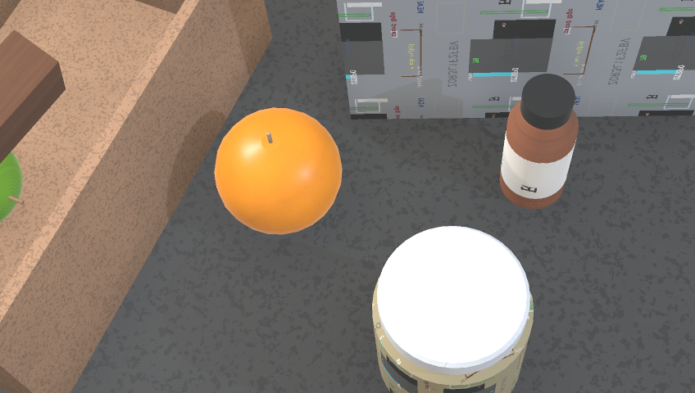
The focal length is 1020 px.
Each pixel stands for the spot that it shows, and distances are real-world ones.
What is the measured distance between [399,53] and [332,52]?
0.108m

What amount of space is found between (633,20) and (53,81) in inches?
13.77

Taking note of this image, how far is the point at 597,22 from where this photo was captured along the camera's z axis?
60.0 centimetres

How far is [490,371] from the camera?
52.9 cm

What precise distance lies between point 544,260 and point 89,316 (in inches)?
11.17

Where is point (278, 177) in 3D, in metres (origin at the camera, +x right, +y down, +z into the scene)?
(-0.041, -0.011, 0.610)

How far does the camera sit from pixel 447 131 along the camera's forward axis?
0.696 meters

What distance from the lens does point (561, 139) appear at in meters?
0.596

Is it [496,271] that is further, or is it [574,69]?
[574,69]

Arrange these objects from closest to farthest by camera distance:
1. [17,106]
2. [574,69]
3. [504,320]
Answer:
1. [504,320]
2. [17,106]
3. [574,69]

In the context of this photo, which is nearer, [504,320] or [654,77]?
[504,320]

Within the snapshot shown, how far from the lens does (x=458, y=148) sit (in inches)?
27.13

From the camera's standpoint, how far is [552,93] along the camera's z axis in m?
0.583

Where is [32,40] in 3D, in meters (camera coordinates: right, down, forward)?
(-0.231, -0.115, 0.751)

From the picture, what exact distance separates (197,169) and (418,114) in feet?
0.508

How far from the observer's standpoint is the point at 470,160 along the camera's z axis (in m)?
0.685

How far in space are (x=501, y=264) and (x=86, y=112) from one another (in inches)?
13.17

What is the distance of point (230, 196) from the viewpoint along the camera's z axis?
0.624m

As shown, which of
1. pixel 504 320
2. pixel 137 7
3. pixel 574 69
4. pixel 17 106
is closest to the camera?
pixel 504 320

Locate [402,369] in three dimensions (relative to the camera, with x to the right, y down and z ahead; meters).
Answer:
(0.029, 0.091, 0.539)

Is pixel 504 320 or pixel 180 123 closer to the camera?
pixel 504 320

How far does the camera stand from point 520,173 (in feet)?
2.063

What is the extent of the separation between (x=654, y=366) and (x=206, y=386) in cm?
27.0
